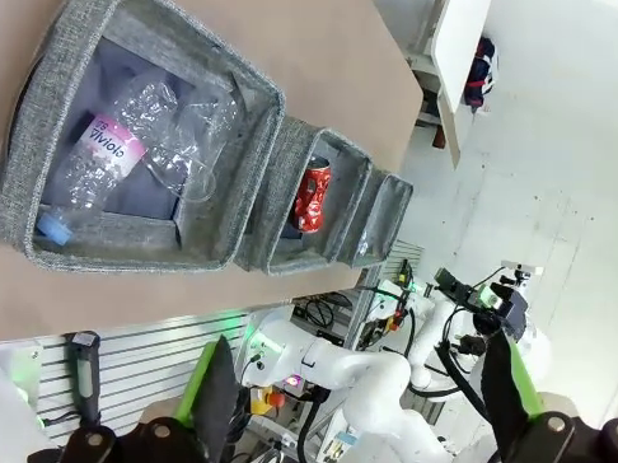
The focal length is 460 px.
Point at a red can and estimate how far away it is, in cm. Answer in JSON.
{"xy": [307, 211], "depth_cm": 77.0}
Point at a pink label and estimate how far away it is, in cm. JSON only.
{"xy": [108, 139], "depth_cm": 34.7}
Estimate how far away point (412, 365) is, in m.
2.026
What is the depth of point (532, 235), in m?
3.573
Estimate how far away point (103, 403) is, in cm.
70.2
